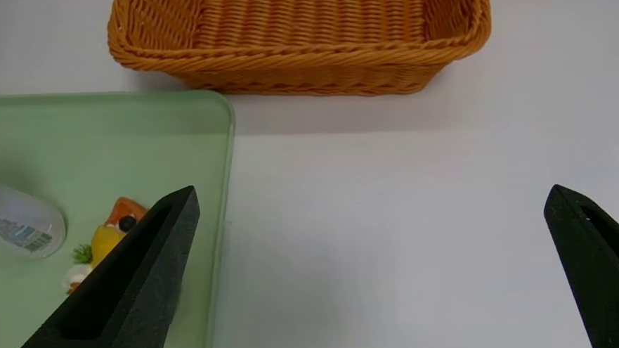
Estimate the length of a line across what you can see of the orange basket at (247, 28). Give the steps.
Actual span ≈ 29.5 cm
Edge pixels: (108, 29), (490, 29)
Apparent span = 490 - 108 = 382 px
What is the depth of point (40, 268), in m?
0.37
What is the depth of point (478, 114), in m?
0.41
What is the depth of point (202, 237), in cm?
37.7
